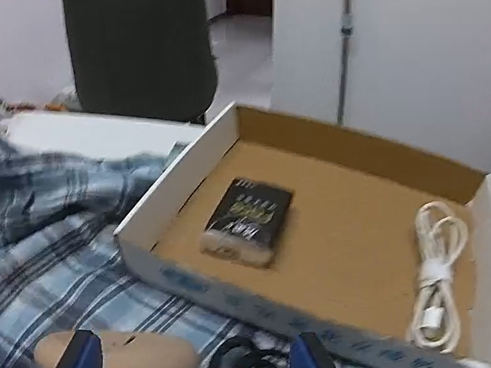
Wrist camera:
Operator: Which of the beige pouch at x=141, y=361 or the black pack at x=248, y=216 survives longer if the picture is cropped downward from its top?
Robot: the beige pouch
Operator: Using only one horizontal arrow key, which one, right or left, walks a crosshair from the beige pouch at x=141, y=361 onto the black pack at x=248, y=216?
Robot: right
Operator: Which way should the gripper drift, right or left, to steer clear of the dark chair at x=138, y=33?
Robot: right
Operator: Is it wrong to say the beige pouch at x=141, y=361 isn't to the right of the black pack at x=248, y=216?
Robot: no
